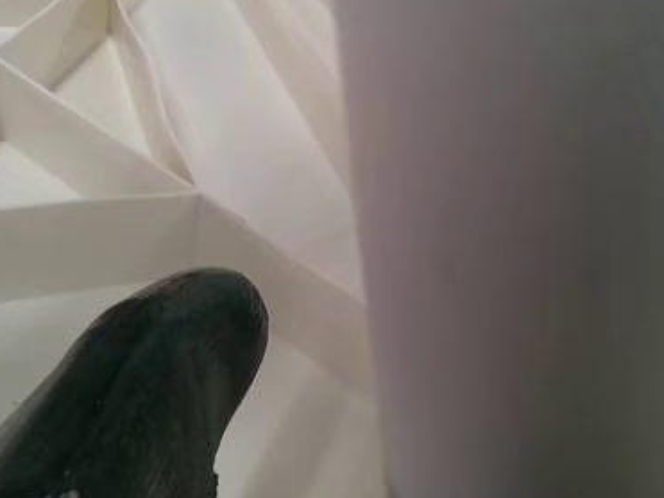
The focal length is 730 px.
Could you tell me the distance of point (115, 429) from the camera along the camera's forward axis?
0.066 meters

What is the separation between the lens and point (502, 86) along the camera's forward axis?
6.1 centimetres

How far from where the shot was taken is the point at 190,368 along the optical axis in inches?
3.03

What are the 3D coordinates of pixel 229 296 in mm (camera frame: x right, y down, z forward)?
(-12, 6, 91)

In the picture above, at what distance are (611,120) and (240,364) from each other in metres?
0.055

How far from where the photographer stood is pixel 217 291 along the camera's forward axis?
0.091 m

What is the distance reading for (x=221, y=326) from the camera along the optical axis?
8.6cm

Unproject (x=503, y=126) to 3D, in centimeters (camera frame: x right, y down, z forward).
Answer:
(1.5, -1.1, 6.2)

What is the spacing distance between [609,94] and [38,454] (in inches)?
2.17

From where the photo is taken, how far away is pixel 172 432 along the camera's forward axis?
7.2 cm

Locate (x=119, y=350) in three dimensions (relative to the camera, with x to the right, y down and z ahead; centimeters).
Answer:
(-2.0, 1.0, 7.3)

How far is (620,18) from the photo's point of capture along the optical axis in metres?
0.052

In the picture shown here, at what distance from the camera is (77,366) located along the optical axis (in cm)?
7.2

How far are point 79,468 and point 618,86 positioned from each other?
53mm

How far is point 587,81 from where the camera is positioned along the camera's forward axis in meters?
0.055
